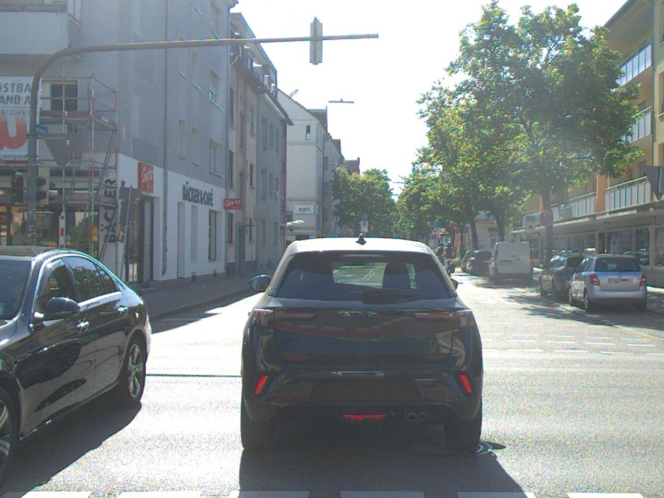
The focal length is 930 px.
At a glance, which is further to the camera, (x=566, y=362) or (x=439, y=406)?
(x=566, y=362)

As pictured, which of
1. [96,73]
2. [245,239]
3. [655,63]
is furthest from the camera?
[245,239]

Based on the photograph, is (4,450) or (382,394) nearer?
(4,450)

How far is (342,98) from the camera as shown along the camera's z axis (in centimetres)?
4866

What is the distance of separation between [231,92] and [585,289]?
25071 millimetres

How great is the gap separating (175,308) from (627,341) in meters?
12.5

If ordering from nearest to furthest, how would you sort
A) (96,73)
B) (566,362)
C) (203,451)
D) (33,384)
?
(33,384) < (203,451) < (566,362) < (96,73)

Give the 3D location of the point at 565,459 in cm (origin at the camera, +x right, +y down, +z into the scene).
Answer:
(168, 144, 658)

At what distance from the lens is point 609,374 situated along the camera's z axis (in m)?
10.9

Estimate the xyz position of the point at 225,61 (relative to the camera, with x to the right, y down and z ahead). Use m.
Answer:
(-4.75, -8.03, 42.13)

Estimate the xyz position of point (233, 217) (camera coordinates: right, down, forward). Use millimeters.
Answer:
(-4789, -1482, 45928)

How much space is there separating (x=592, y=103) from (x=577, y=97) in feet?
2.14

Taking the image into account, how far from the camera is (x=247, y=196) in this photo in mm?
49276

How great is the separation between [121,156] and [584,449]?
21.5 metres

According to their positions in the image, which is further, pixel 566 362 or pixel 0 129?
pixel 0 129

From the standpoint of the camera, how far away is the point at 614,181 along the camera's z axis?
46527 mm

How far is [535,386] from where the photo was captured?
9825mm

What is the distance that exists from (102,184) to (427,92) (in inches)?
1750

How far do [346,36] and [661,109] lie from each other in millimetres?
22583

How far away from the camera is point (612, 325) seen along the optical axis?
783 inches

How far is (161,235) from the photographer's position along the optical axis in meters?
31.1

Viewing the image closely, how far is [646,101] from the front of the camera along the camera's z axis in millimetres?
43636

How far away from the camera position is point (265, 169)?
183ft
